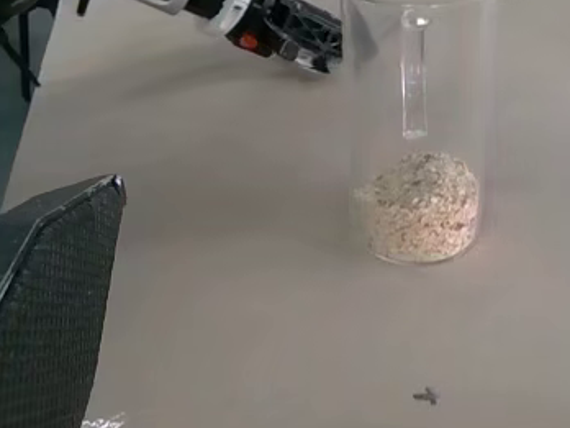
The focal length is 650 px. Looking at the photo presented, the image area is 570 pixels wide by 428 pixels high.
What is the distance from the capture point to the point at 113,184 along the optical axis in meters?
0.099

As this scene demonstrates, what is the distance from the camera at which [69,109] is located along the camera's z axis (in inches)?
17.27

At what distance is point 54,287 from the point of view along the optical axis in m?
0.075

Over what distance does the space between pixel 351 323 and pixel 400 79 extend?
10.1 cm

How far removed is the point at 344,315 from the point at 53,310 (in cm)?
21.1

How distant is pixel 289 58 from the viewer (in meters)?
0.420

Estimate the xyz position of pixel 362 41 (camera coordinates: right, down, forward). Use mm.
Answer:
(31, -69, 253)

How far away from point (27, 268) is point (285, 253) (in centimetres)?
24.0

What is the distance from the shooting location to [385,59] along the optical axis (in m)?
0.250

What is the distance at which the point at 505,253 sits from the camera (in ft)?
0.973

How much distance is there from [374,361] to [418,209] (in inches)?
2.72

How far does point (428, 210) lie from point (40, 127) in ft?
0.878

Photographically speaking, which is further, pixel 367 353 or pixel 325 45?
pixel 325 45

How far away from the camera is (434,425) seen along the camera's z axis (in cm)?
23.0

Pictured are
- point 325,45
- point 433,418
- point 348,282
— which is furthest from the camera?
point 325,45

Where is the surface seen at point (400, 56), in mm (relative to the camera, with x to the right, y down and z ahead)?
(45, -61, 246)

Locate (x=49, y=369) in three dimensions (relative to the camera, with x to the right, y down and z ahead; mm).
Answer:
(-26, 17, 73)

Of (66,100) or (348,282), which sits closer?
(348,282)

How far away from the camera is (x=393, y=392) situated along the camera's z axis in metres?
0.243

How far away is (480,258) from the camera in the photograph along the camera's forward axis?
295mm

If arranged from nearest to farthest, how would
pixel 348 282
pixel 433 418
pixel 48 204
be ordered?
pixel 48 204 < pixel 433 418 < pixel 348 282

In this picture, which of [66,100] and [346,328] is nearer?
[346,328]

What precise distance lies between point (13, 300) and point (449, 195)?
9.41 inches
